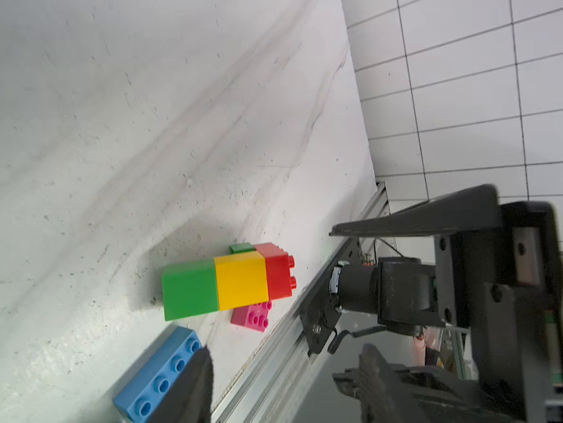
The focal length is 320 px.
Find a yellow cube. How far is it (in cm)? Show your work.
Pixel: (242, 267)
Edges: (216, 282), (265, 277)
Apparent size = sqrt((265 - 216)**2 + (282 - 277)**2) = 49 px
Actual size ~ 3.7 cm
Distance = focal length * actual size / apparent size = 320 * 3.7 / 49 = 24.2 cm
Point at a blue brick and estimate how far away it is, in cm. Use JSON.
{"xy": [137, 401], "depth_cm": 21.6}
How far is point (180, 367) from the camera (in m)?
0.240
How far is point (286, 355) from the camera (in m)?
0.387
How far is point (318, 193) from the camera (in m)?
0.486
